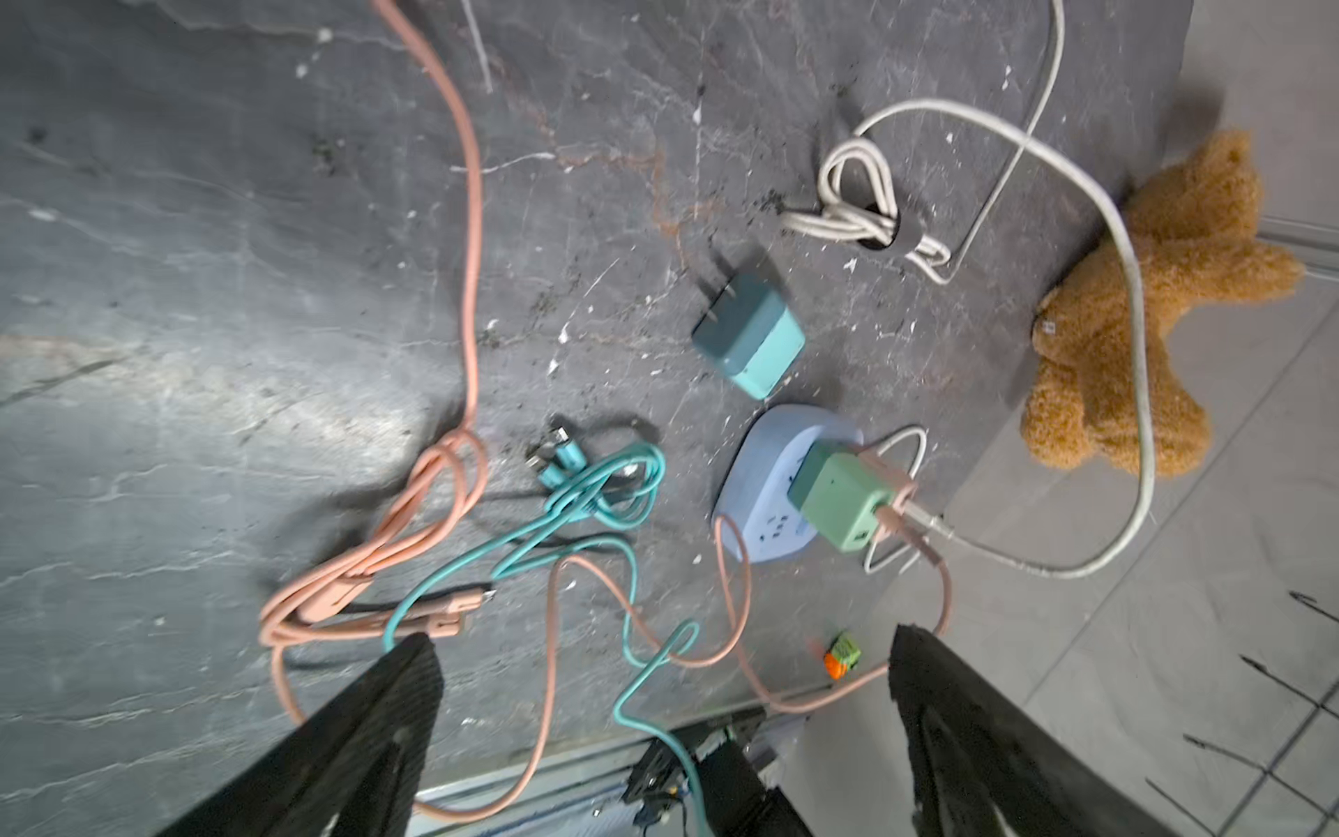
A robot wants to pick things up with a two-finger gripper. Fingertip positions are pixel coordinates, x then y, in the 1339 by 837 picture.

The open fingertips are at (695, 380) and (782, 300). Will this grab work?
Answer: Yes

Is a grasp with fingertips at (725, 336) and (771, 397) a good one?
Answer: No

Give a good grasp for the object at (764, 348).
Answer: [[698, 388], [776, 282]]

